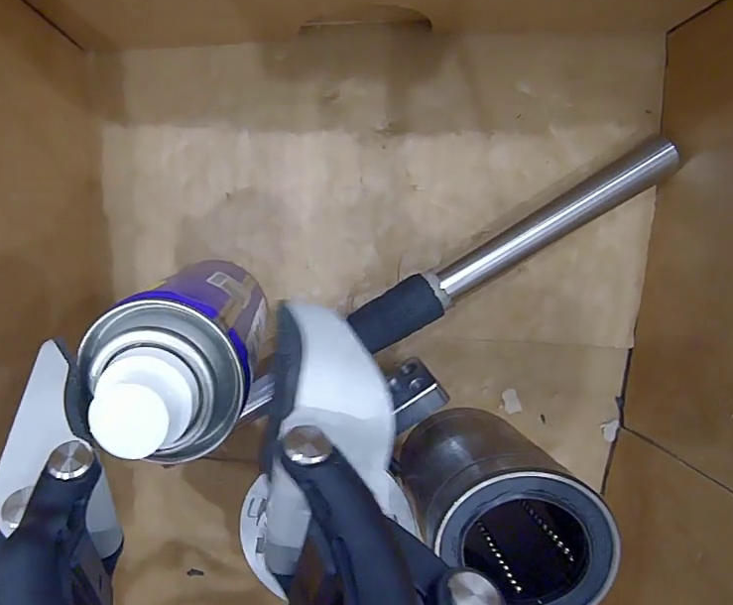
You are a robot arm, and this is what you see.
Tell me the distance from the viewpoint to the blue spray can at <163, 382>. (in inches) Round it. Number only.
4
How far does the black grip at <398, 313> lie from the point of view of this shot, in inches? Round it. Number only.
7
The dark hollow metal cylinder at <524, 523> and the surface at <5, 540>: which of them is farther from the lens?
dark hollow metal cylinder at <524, 523>
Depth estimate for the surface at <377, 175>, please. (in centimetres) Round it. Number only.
19
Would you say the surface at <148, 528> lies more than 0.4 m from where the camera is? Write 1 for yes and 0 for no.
0
